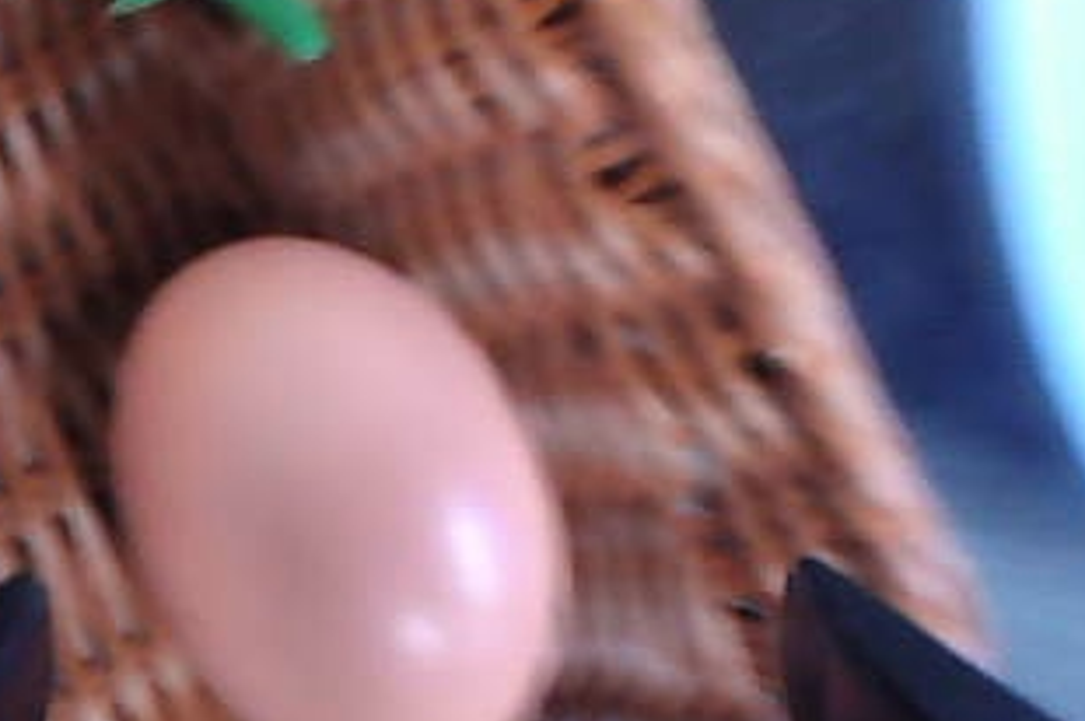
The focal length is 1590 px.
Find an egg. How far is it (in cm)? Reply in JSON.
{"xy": [344, 533], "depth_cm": 16.0}
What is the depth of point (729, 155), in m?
0.170
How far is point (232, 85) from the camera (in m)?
0.197
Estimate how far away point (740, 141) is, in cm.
17.1
